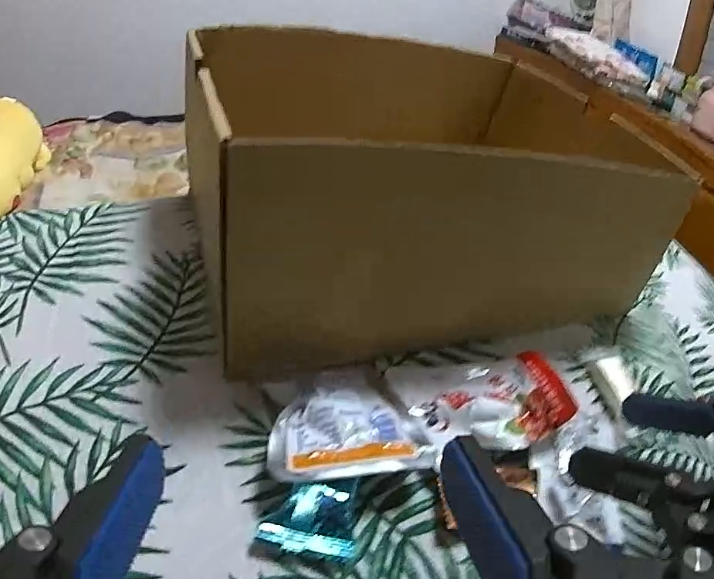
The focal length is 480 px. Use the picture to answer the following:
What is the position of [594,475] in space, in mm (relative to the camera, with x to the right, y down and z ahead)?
(99, 73, 165)

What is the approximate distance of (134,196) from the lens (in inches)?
33.84

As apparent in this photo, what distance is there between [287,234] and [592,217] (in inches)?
6.47

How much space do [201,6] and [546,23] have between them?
57.64 inches

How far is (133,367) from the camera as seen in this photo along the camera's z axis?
0.217 meters

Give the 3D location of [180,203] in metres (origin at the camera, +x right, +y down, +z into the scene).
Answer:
(-0.133, -0.067, 0.339)

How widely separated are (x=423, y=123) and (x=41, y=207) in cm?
71.3

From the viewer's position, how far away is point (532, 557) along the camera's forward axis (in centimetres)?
6.8

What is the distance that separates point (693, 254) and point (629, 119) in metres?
0.532

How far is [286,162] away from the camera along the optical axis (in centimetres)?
15.4

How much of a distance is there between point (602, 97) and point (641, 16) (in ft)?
2.025

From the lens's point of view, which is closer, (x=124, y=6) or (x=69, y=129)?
(x=69, y=129)

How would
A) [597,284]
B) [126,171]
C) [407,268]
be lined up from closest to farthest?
1. [407,268]
2. [597,284]
3. [126,171]

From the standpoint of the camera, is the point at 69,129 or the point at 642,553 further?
the point at 69,129

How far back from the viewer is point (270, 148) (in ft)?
0.489

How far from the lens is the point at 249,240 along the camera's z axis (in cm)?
17.2

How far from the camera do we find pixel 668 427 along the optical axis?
0.662 feet

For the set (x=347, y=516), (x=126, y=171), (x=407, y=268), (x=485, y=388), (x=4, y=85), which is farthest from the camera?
(x=4, y=85)

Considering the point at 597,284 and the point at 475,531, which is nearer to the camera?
the point at 475,531

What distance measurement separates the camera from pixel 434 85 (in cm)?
40.8

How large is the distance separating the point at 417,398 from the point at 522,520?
0.153 m

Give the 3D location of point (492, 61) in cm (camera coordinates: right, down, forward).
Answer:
(13.6, -22.1, 40.9)

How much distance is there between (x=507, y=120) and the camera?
43.4cm
